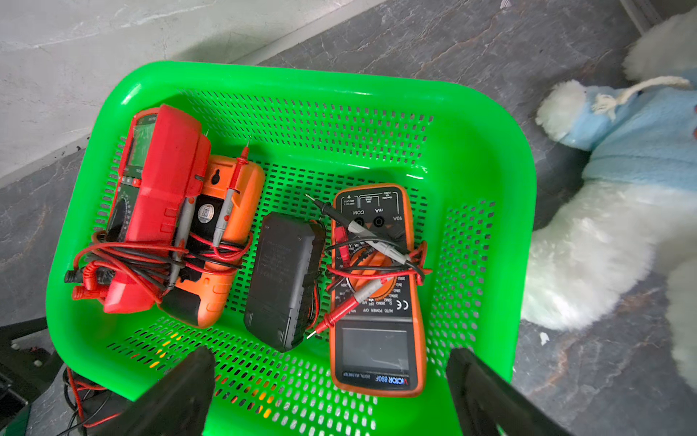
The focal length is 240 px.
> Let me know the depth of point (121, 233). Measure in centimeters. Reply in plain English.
From the look of it, point (121, 233) is 21.0 centimetres from the camera.
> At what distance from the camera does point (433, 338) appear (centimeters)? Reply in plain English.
Along the camera's viewing axis, point (433, 338) is 21.6 centimetres out.
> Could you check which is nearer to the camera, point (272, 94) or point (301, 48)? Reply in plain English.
Checking point (272, 94) against point (301, 48), the one with less depth is point (272, 94).
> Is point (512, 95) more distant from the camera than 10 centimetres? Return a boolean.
true
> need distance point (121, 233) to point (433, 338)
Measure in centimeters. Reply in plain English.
The segment joining point (121, 233) and point (433, 338) has a length of 28.5 centimetres.
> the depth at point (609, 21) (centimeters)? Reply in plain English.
The camera is separated from point (609, 21) by 24.8 centimetres.
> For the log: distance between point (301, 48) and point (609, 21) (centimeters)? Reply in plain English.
A straight line from point (301, 48) to point (609, 21) would be 32.9 centimetres long.
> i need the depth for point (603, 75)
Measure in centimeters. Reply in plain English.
The distance between the lens and point (603, 75) is 24.3 centimetres.
